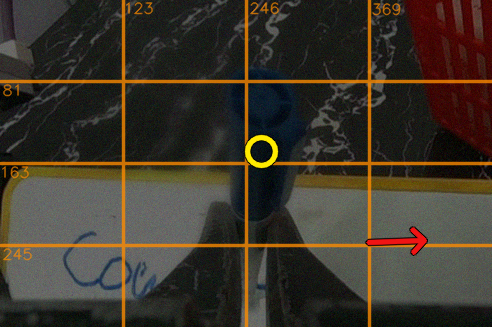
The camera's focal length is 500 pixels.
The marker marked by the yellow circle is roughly 0.5 in across.
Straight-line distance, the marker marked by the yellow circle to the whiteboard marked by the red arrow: 5.4 in.
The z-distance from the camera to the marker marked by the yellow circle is 3.5 in.
